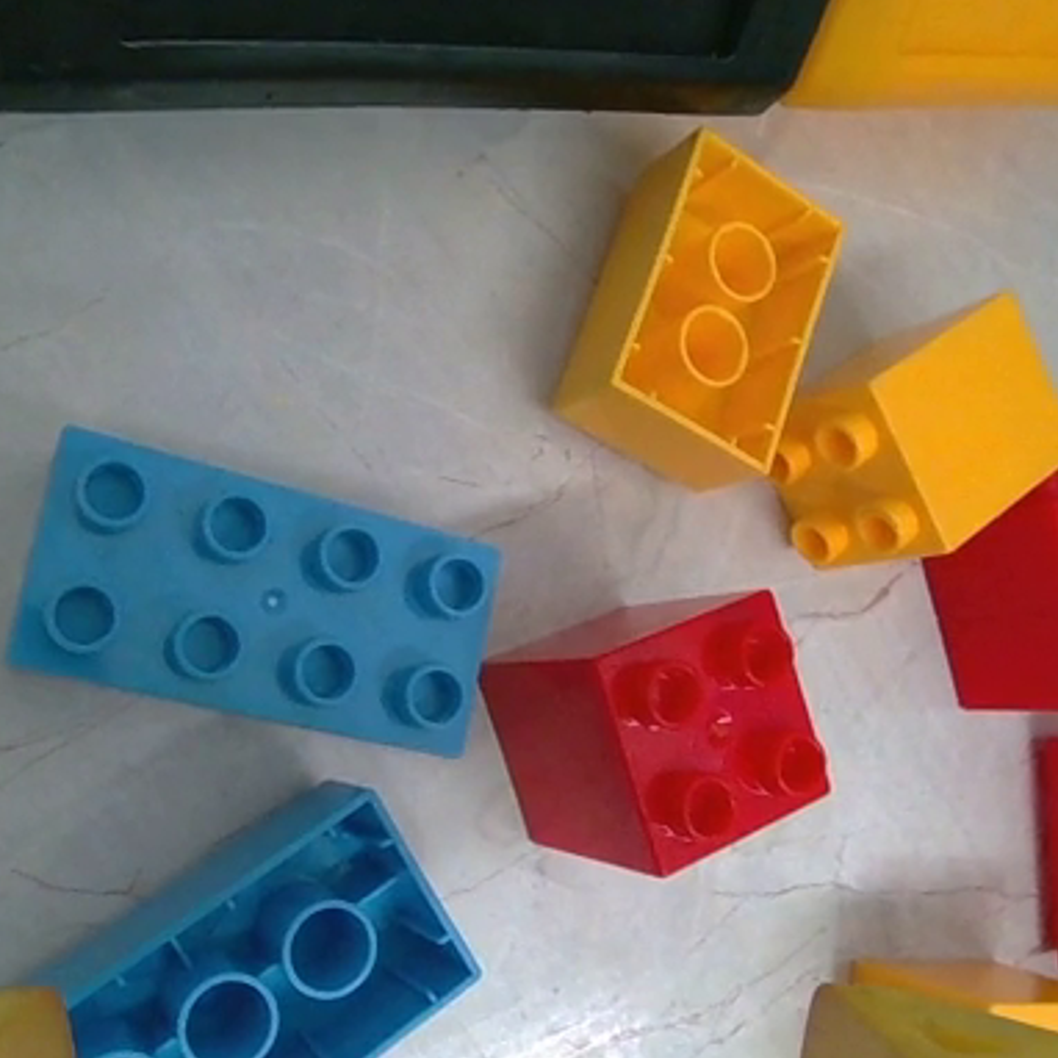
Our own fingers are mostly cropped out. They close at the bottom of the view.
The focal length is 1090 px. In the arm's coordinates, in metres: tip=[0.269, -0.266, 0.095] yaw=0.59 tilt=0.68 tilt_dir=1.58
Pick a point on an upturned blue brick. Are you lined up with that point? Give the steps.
Upturned blue brick: pixel (264, 1006)
Where the gripper would land if lowered straight down: (262, 940)
Gap right in the picture: about -0.001 m
Gap up in the picture: about -0.008 m
Picture right, in the arm's axes = (cos(yaw), sin(yaw)) = (cos(0.59), sin(0.59)) = (0.831, 0.556)
Picture up, in the arm's axes = (-sin(yaw), cos(yaw)) = (-0.556, 0.831)
Move = gap right * picture right + gap up * picture up = -0.001 * (0.831, 0.556) + (-0.008) * (-0.556, 0.831) = (0.004, -0.007) m
Target = tip + move = (0.269, -0.266) + (0.004, -0.007) = (0.273, -0.273) m
Distance to move = sqrt(0.004^2 + (-0.007)^2) = 0.008 m
Lined up (within 0.02 m)? 0.008 < 0.02, so yes
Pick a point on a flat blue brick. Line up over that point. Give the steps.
Flat blue brick: pixel (256, 591)
Where the gripper would land if lowered straight down: (262, 940)
Gap right in the picture: about -0.002 m
Gap up in the picture: about 0.046 m
Picture right, in the arm's axes = (cos(yaw), sin(yaw)) = (cos(0.59), sin(0.59)) = (0.831, 0.556)
Picture up, in the arm's axes = (-sin(yaw), cos(yaw)) = (-0.556, 0.831)
Move = gap right * picture right + gap up * picture up = -0.002 * (0.831, 0.556) + 0.046 * (-0.556, 0.831) = (-0.027, 0.037) m
Target = tip + move = (0.269, -0.266) + (-0.027, 0.037) = (0.242, -0.229) m
Distance to move = sqrt((-0.027)^2 + 0.037^2) = 0.046 m
Lined up before the move (within 0.02 m)? 0.046 >= 0.02, so no
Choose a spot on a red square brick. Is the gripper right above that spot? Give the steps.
Red square brick: pixel (652, 729)
Where the gripper would land if lowered straight down: (262, 940)
Gap right in the picture: about 0.048 m
Gap up in the picture: about 0.027 m
Picture right, in the arm's axes = (cos(yaw), sin(yaw)) = (cos(0.59), sin(0.59)) = (0.831, 0.556)
Picture up, in the arm's axes = (-sin(yaw), cos(yaw)) = (-0.556, 0.831)
Move = gap right * picture right + gap up * picture up = 0.048 * (0.831, 0.556) + 0.027 * (-0.556, 0.831) = (0.025, 0.049) m
Target = tip + move = (0.269, -0.266) + (0.025, 0.049) = (0.294, -0.217) m
Distance to move = sqrt(0.025^2 + 0.049^2) = 0.055 m
Lined up (within 0.02 m)? 0.055 >= 0.02, so no
